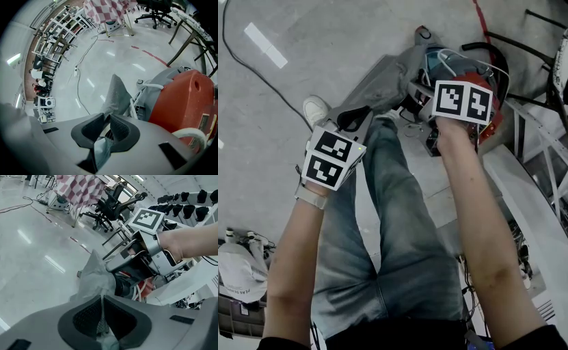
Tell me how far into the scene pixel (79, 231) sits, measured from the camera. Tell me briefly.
About 920 millimetres from the camera.
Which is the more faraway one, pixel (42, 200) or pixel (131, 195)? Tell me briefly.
The farther one is pixel (131, 195).
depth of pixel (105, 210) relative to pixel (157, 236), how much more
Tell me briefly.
979 millimetres.
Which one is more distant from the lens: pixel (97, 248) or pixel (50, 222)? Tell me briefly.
Pixel (97, 248), by depth.
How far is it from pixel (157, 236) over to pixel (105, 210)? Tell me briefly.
Around 1284 millimetres.
